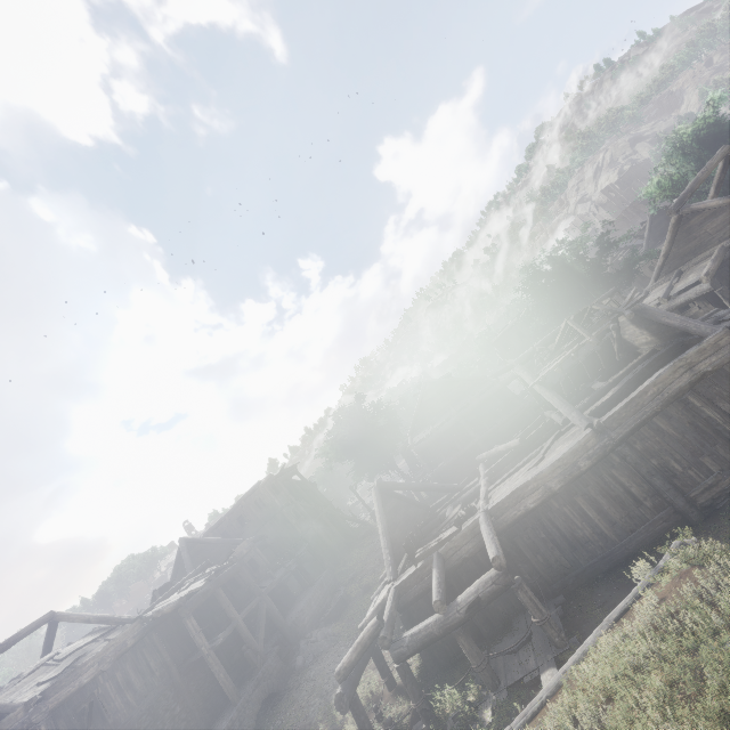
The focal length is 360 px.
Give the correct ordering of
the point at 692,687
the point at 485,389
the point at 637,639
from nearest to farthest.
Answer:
1. the point at 692,687
2. the point at 637,639
3. the point at 485,389

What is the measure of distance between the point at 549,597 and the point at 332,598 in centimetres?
1727

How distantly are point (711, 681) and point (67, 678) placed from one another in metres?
21.0

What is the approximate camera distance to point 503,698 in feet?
32.0

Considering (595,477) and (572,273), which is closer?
(595,477)

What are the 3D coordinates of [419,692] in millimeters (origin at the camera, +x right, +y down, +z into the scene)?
(1608, 9735, 10836)

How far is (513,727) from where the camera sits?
5.23m

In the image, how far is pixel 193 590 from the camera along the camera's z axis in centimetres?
1820

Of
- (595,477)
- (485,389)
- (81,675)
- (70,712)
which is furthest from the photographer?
(485,389)

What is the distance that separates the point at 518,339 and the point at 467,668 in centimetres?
3099

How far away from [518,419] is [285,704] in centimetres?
2390

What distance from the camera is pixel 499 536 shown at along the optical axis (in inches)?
487

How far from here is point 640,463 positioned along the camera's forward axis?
11.1 m

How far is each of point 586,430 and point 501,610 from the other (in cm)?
665

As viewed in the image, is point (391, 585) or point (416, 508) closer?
point (391, 585)

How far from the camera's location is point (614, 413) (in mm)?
11555

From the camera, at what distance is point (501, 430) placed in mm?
28312

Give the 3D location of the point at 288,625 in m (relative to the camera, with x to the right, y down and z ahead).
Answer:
(-4.53, 15.33, 21.47)

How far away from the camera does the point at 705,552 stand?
5.46 metres

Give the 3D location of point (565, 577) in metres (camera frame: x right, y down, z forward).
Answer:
(6.36, 6.76, 11.59)

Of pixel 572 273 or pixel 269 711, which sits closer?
pixel 269 711

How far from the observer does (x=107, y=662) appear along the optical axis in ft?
51.8

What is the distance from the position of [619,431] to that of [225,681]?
776 inches
